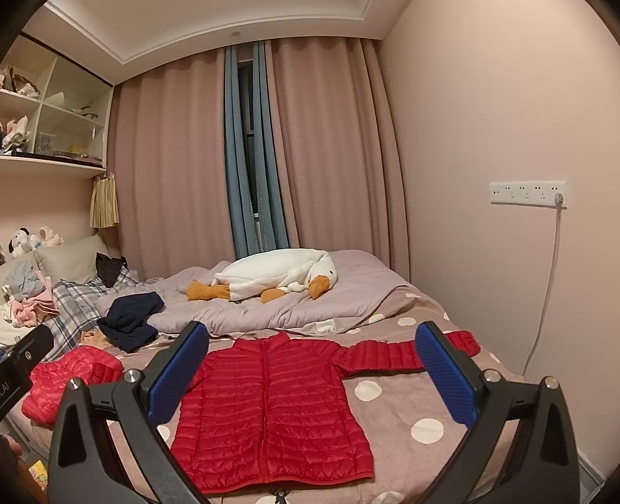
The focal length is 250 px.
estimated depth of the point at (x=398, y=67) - 1316mm
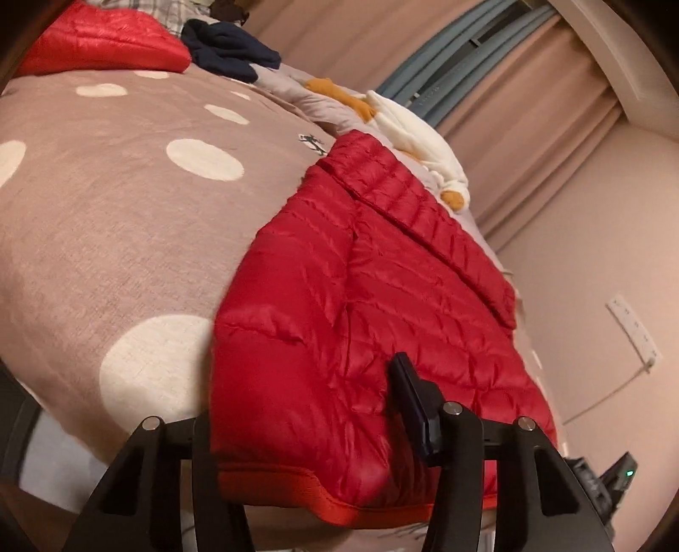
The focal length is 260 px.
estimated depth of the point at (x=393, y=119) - 709mm
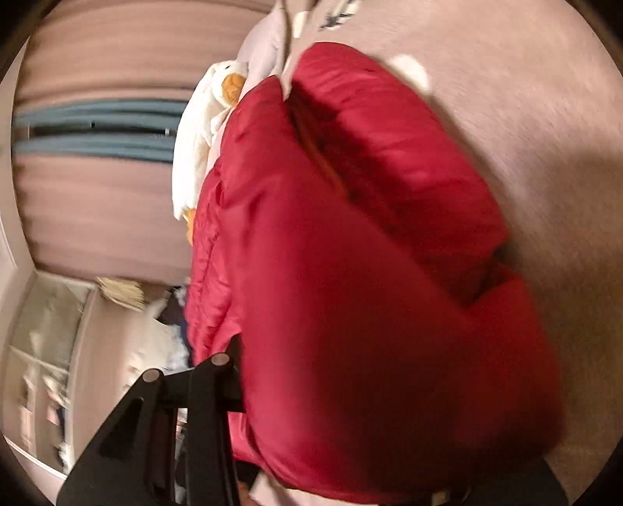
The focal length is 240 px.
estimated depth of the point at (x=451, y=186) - 92mm
